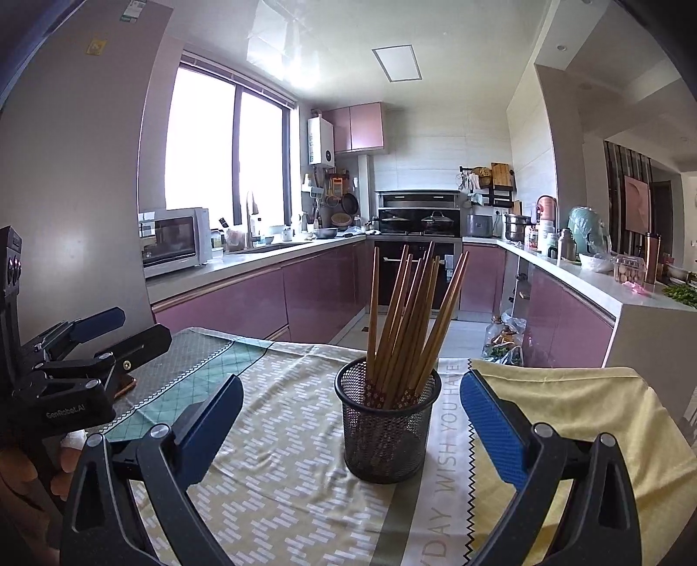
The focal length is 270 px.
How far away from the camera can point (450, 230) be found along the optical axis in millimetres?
2381

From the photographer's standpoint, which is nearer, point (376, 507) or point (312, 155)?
point (376, 507)

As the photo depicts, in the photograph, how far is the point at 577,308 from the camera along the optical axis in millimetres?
625

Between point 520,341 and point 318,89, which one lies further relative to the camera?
point 318,89

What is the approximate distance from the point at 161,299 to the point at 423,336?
784 millimetres

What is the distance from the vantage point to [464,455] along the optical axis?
226 mm

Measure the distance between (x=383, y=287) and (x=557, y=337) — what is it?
1889 millimetres

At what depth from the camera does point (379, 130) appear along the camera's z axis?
2394mm

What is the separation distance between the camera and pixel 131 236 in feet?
1.590

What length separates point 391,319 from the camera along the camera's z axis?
0.838 feet

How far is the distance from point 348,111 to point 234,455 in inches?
123.96

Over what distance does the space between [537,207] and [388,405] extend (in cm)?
195.9

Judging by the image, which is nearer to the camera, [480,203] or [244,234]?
[244,234]

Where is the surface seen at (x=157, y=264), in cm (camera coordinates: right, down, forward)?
(-73.3, -14.3, 82.1)

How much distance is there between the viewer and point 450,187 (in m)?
2.564

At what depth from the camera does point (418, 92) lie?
1999 mm

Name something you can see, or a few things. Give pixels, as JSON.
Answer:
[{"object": "mesh holder", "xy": [386, 428]}]

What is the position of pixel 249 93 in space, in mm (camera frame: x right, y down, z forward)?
(-853, -1773, 1650)
